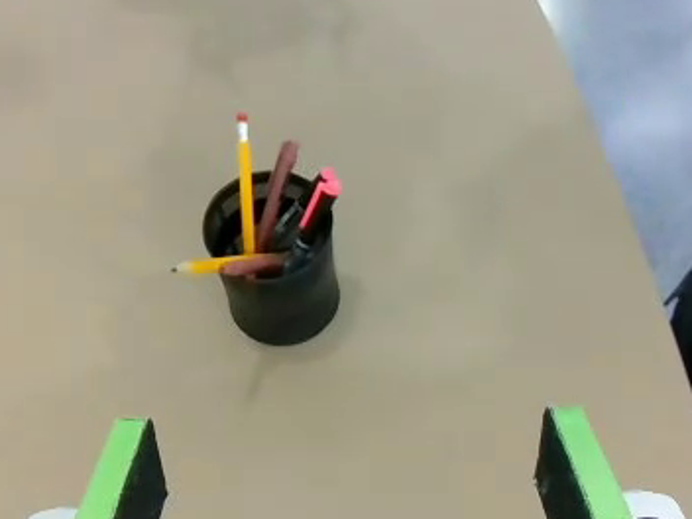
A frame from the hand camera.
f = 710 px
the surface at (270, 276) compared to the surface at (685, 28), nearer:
The surface at (270, 276).
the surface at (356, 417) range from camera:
48 centimeters.
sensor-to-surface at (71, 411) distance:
48 centimeters.
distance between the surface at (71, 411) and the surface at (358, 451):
21 centimeters.
